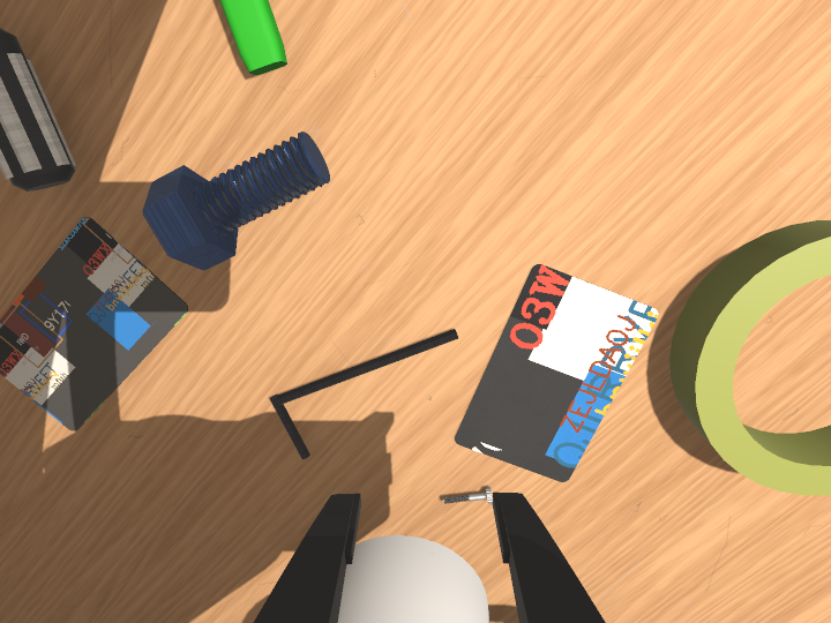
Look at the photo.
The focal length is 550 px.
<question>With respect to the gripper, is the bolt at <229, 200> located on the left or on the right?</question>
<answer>left</answer>
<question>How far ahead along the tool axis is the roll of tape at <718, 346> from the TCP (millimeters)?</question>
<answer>62 millimeters</answer>
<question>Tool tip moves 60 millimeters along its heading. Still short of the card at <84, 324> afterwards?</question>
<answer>yes</answer>
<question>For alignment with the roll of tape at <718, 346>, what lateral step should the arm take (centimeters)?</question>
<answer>right 10.4 centimeters</answer>
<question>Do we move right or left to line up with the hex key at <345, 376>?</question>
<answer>left</answer>
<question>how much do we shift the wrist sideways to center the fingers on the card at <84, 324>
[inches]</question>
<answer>left 5.7 inches</answer>
